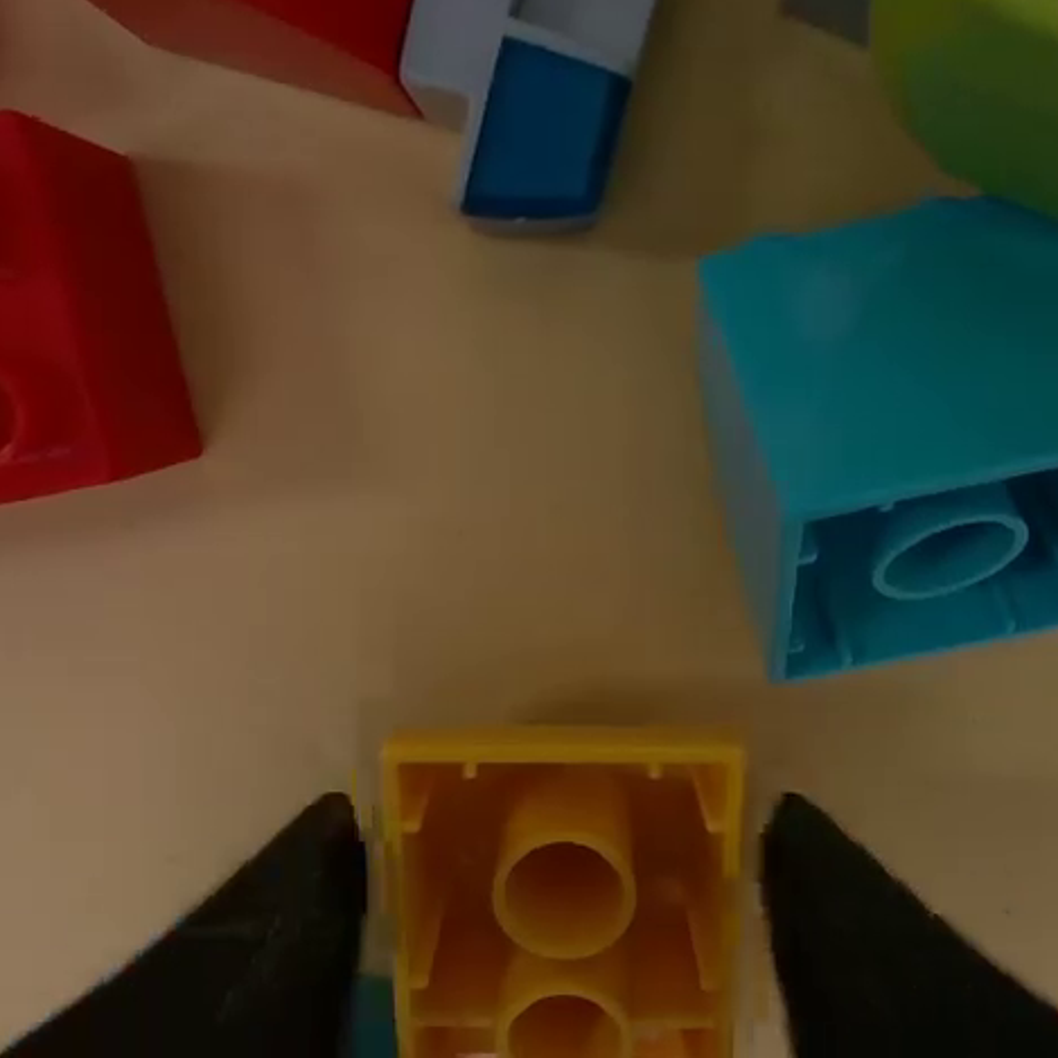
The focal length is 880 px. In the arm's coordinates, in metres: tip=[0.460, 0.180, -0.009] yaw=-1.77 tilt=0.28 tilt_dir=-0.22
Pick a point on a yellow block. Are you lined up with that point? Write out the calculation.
Yellow block: pixel (565, 750)
Spot straight below the gripper: (560, 844)
Offset right in the picture ≈ 0.000 m
Offset up in the picture ≈ 0.016 m
Picture right, in the arm's axes = (cos(yaw), sin(yaw)) = (cos(-1.77), sin(-1.77)) = (-0.198, -0.980)
Picture up, in the arm's axes = (-sin(yaw), cos(yaw)) = (0.980, -0.198)
Move = offset right × picture right + offset up × picture up = 0.000 × (-0.198, -0.980) + 0.016 × (0.980, -0.198) = (0.016, -0.003) m
Goal = tip + move = (0.460, 0.180) + (0.016, -0.003) = (0.476, 0.177) m
Length of the move = √(0.016² + (-0.003)²) = 0.016 m
Lined up (within 0.02 m)? 0.016 < 0.02, so yes
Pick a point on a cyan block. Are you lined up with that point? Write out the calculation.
Cyan block: pixel (955, 348)
Spot straight below the gripper: (560, 844)
Offset right in the picture ≈ 0.031 m
Offset up in the picture ≈ 0.052 m
Picture right, in the arm's axes = (cos(yaw), sin(yaw)) = (cos(-1.77), sin(-1.77)) = (-0.198, -0.980)
Picture up, in the arm's axes = (-sin(yaw), cos(yaw)) = (0.980, -0.198)
Move = offset right × picture right + offset up × picture up = 0.031 × (-0.198, -0.980) + 0.052 × (0.980, -0.198) = (0.045, -0.041) m
Goal = tip + move = (0.460, 0.180) + (0.045, -0.041) = (0.505, 0.139) m
Length of the move = √(0.045² + (-0.041)²) = 0.061 m
Lined up (within 0.02 m)? 0.061 ≥ 0.02, so no
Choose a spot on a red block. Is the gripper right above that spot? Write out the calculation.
Red block: pixel (30, 314)
Spot straight below the gripper: (560, 844)
Offset right in the picture ≈ -0.047 m
Offset up in the picture ≈ 0.055 m
Picture right, in the arm's axes = (cos(yaw), sin(yaw)) = (cos(-1.77), sin(-1.77)) = (-0.198, -0.980)
Picture up, in the arm's axes = (-sin(yaw), cos(yaw)) = (0.980, -0.198)
Move = offset right × picture right + offset up × picture up = -0.047 × (-0.198, -0.980) + 0.055 × (0.980, -0.198) = (0.063, 0.035) m
Goal = tip + move = (0.460, 0.180) + (0.063, 0.035) = (0.523, 0.215) m
Length of the move = √(0.063² + 0.035²) = 0.072 m
Lined up (within 0.02 m)? 0.072 ≥ 0.02, so no
